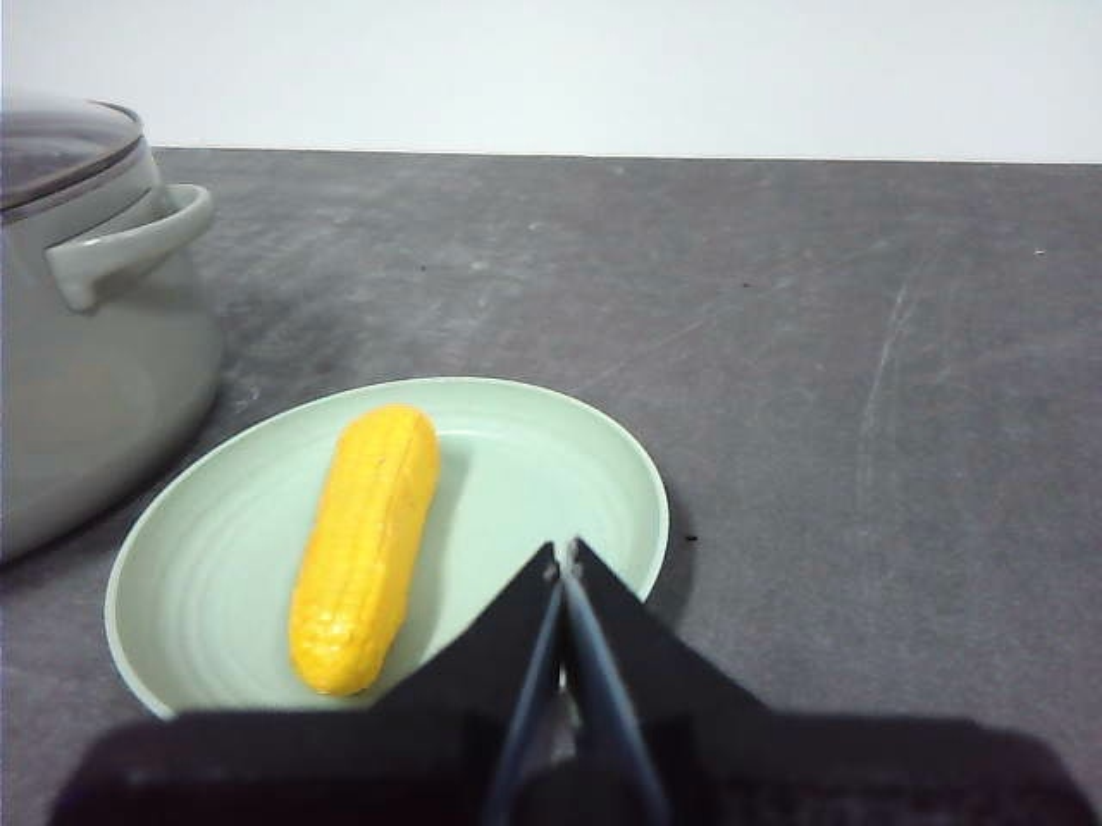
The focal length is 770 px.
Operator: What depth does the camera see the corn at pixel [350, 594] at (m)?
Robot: 0.245
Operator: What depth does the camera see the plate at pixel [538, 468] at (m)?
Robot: 0.340
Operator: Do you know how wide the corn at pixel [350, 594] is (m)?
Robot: 0.036
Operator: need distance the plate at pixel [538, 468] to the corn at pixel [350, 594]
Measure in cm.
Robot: 11.5
